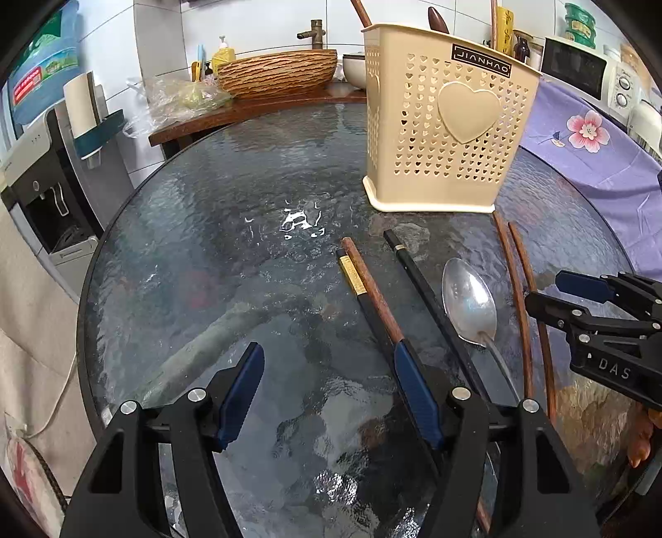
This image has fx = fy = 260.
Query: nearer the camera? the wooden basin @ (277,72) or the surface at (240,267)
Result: That's the surface at (240,267).
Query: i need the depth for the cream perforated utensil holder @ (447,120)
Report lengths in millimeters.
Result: 143 millimeters.
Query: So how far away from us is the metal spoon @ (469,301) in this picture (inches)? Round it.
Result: The metal spoon @ (469,301) sits about 5 inches away.
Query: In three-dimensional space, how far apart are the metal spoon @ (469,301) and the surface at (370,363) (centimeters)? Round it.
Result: 7 centimeters
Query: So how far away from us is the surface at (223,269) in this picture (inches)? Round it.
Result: 7 inches from the camera.
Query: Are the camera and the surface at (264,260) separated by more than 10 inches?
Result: No
